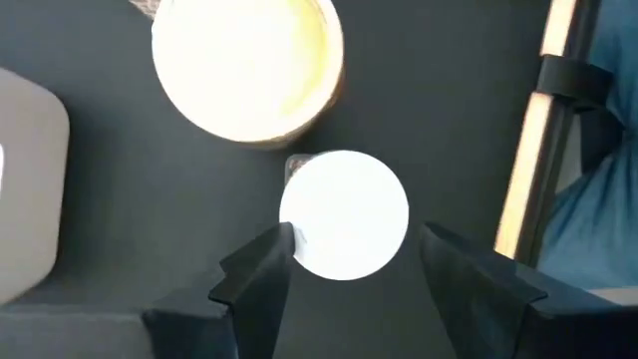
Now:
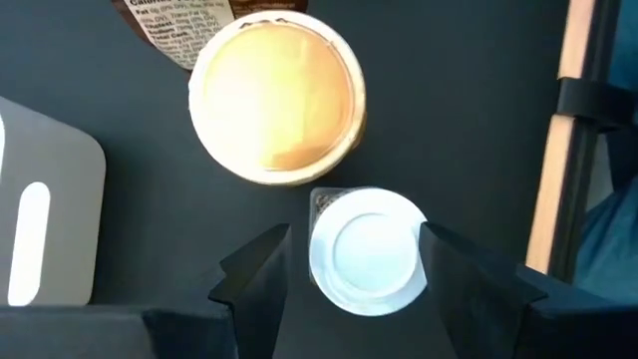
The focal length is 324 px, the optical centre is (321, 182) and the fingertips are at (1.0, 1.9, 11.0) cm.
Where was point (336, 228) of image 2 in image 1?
[311, 194]
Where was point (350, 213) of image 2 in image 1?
[323, 173]
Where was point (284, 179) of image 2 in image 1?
[259, 138]
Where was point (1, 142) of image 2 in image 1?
out of view
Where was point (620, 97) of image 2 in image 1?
[599, 78]
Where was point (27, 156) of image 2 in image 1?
out of view
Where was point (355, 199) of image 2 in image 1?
[330, 161]
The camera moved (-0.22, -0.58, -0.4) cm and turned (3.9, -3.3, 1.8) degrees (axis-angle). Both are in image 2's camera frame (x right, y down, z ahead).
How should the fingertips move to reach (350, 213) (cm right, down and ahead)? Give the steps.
In image 1: (323, 173)
Lens distortion: small, but the shift is too small to rely on once the turn is undone
Estimated depth ≈ 11.0 cm
Right of the camera = (x − centre x) × depth / focal length = (350 − 321) × 11.0 / 324 = 1.0 cm
Down from the camera = (y − centre y) × depth / focal length = (213 − 182) × 11.0 / 324 = 1.1 cm
Offset = (right, down, depth) − fingertips = (1.0, 1.1, 11.0) − (1.0, 1.9, 11.0) = (0.0, -0.8, 0.0) cm
Between the fingers? yes
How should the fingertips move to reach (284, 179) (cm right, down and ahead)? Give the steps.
In image 1: (259, 138)
Lens distortion: small
Corrected for the turn = (259, 138) rotated by (-3.9, 3.3, -1.8) degrees = (278, 162)
Shift in y = 162 − 179 = -17 px
Pixels from centre = 162 − 182 = -20 px
Depth = (focal length × move down − pixels from centre × move ahead) / shift = (324 × (-0.58) − (-20) × (-0.4)) / (-17) = (-187.92 − 8) / (-17) = -195.92 / (-17) = 11.5 cm
Right of the camera = (x − centre x) × depth / focal length = (284 − 321) × 11.5 / 324 = -1.3 cm
Down from the camera = (y − centre y) × depth / focal length = (179 − 182) × 11.5 / 324 = -0.1 cm
Offset = (right, down, depth) − fingertips = (-1.3, -0.1, 11.5) − (1.0, 1.9, 11.0) = (-2.3, -2.0, 0.5) cm
Between the fingers? maybe
